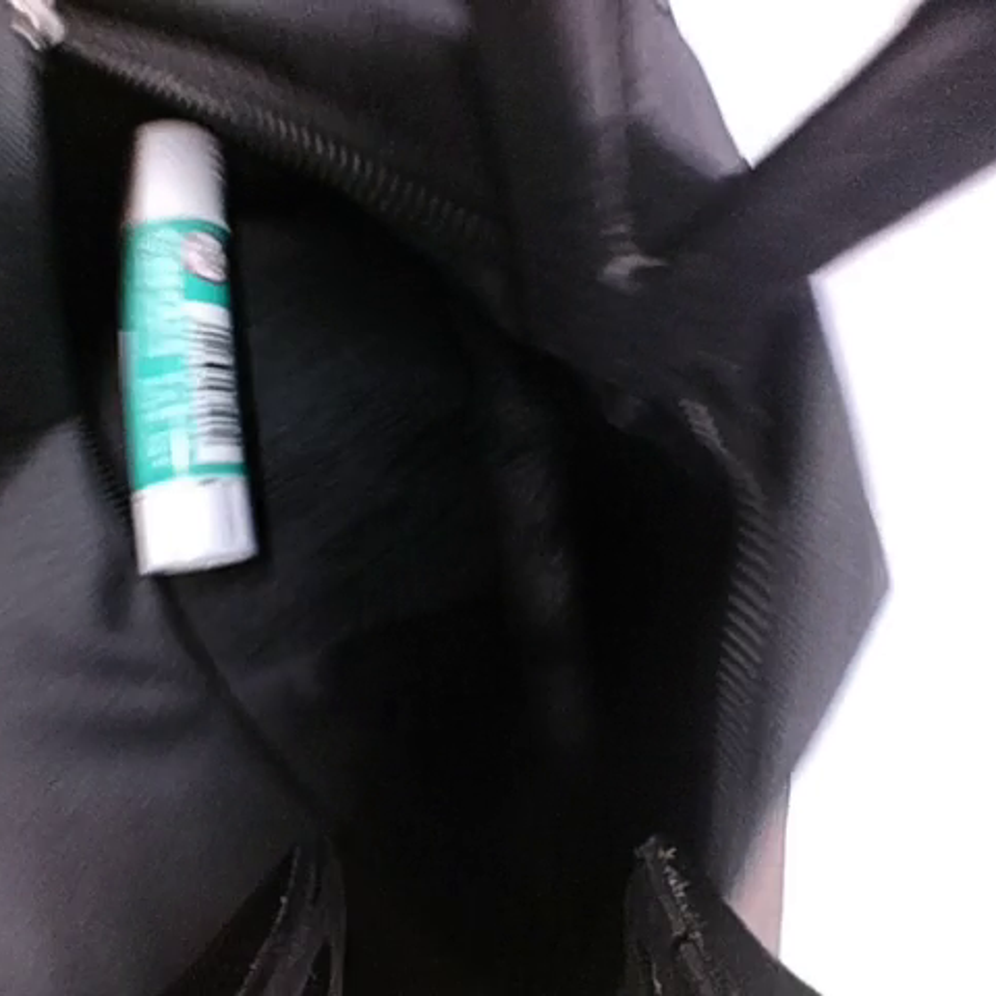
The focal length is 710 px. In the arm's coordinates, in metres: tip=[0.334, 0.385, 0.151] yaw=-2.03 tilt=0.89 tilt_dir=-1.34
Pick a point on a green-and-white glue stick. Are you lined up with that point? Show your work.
Green-and-white glue stick: pixel (194, 517)
Where the gripper would land if it went straight down: (312, 793)
Offset right in the picture ≈ -0.027 m
Offset up in the picture ≈ 0.054 m
Picture right, in the arm's axes = (cos(yaw), sin(yaw)) = (cos(-2.03), sin(-2.03)) = (-0.443, -0.896)
Picture up, in the arm's axes = (-sin(yaw), cos(yaw)) = (0.896, -0.443)
Move = offset right · picture right + offset up · picture up = -0.027 · (-0.443, -0.896) + 0.054 · (0.896, -0.443) = (0.060, 0.000) m
Target = tip + move = (0.334, 0.385) + (0.060, 0.000) = (0.394, 0.385) m
Distance to move = √(0.060² + 0.000²) = 0.060 m
Lined up (within 0.02 m)? 0.060 ≥ 0.02, so no
